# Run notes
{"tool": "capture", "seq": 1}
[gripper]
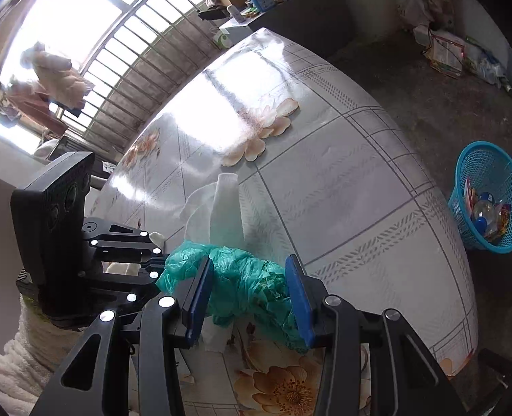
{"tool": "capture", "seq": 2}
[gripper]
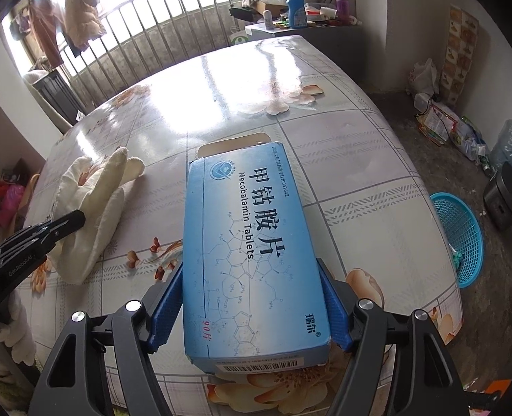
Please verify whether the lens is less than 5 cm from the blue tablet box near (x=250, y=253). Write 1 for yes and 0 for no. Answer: 0
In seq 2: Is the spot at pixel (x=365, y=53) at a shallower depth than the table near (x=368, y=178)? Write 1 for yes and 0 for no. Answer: 0
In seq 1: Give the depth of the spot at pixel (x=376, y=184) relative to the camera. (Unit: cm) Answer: 13.3 cm
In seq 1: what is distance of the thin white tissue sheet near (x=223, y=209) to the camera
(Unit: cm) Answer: 16.9 cm
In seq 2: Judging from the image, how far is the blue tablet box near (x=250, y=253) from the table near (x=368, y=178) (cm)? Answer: 11.8 cm
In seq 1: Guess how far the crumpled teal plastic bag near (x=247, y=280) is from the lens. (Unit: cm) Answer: 10.8 cm
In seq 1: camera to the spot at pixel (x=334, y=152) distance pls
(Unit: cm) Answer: 15.9 cm
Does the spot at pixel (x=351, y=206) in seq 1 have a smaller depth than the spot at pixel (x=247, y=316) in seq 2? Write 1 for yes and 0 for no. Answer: 0
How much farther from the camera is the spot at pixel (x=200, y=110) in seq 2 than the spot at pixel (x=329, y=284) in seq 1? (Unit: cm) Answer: 11.1 cm
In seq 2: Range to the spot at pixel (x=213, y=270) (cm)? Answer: 9.5 cm
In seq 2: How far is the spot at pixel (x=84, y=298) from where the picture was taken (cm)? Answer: 13.5 cm
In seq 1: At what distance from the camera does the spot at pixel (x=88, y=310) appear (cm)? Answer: 8.6 cm
